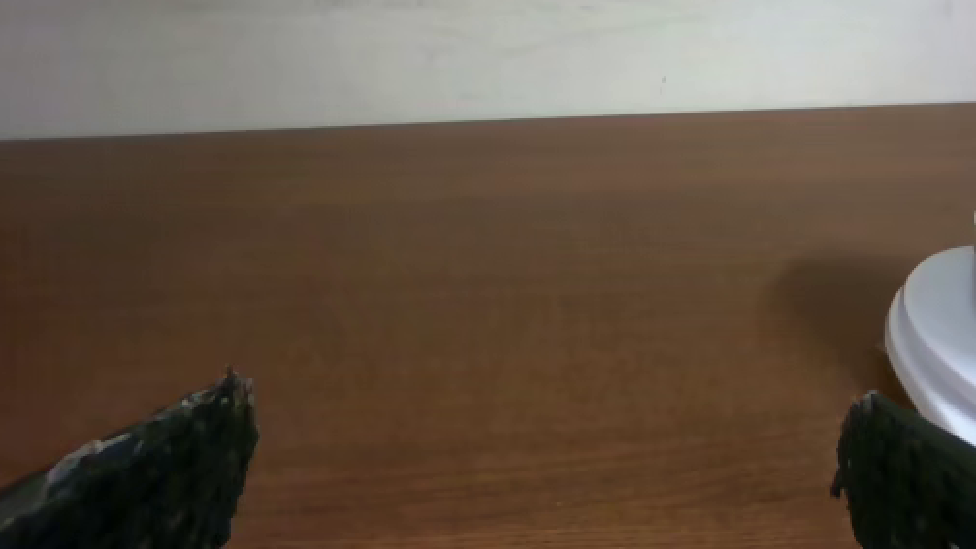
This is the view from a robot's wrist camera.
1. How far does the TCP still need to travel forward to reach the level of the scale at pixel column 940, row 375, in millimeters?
150 mm.
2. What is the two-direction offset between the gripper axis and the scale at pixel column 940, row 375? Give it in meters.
Right: 0.174 m; down: 0.124 m.
